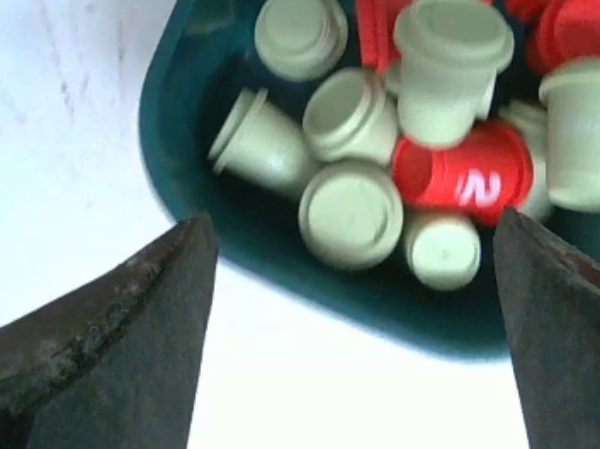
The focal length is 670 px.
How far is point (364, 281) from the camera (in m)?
0.232
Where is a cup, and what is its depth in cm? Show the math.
Pixel: (599, 97)
Edge pixels: (598, 58), (598, 211)
Size in pixels = 211 − 58 = 153 px
Real size ≈ 4.9 cm
Distance from the camera = focal length × real size / size in pixels = 670 × 4.9 / 153 = 21.5 cm
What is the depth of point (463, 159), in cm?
22.4
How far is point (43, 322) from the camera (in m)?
0.089
